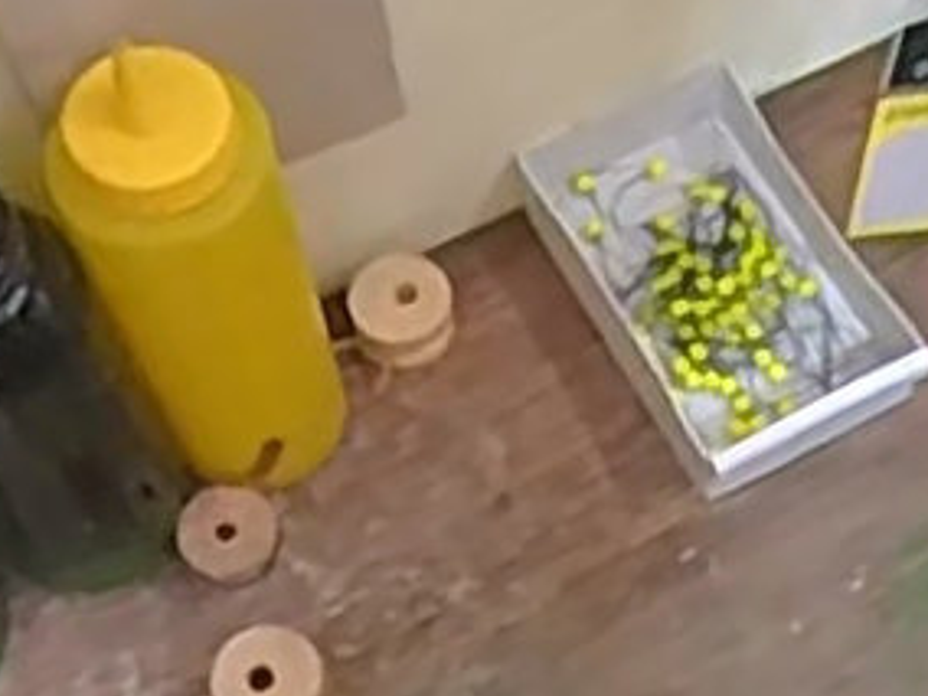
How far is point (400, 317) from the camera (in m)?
0.698
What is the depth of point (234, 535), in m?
0.668
